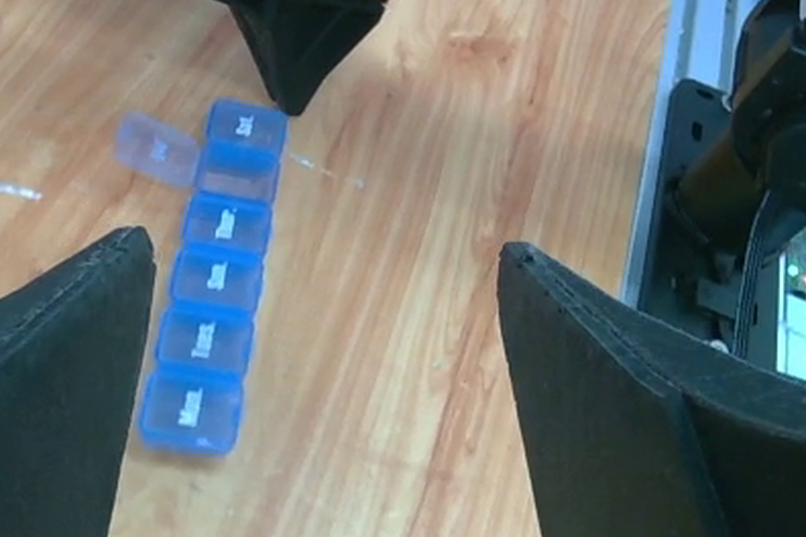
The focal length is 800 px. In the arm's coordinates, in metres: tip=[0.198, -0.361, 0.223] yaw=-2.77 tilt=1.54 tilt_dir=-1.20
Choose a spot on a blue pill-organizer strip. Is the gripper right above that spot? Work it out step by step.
Blue pill-organizer strip: pixel (216, 281)
Spot straight below the gripper: (230, 519)
Offset right in the image ≈ -0.016 m
Offset up in the image ≈ 0.091 m
Image right, in the arm's axes = (cos(yaw), sin(yaw)) = (cos(-2.77), sin(-2.77)) = (-0.932, -0.363)
Image up, in the arm's axes = (-sin(yaw), cos(yaw)) = (0.363, -0.932)
Move = offset right × image right + offset up × image up = -0.016 × (-0.932, -0.363) + 0.091 × (0.363, -0.932) = (0.048, -0.079) m
Target = tip + move = (0.198, -0.361) + (0.048, -0.079) = (0.246, -0.440) m
Length of the move = √(0.048² + (-0.079)²) = 0.092 m
Lined up (within 0.02 m)? 0.092 ≥ 0.02, so no
